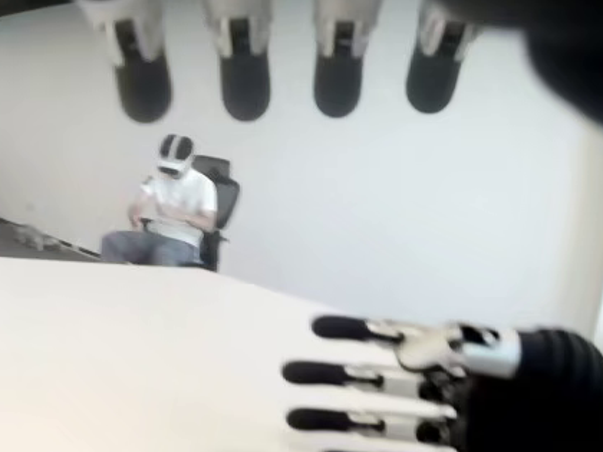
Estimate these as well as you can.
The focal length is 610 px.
I'm checking: the point at 190,224 further than 500 centimetres from the camera? (yes/no)
No
How far away from the viewer does the point at 369,307 sit in centimetres?
Around 341 centimetres
depth from camera for the point at 533,277
(Unit: centimetres)
Around 307 centimetres
Could you work out the distance between the point at 369,307 and the point at 511,309 in centimetres?
Around 81 centimetres
Which is further into the scene, the point at 292,375 or the point at 511,309?
The point at 511,309
What is the distance between the camera and the point at 188,213 in centimetres?
Around 294 centimetres
Calculate the distance from the point at 188,213 to the point at 533,277. (Unit: centimetres)
Around 184 centimetres
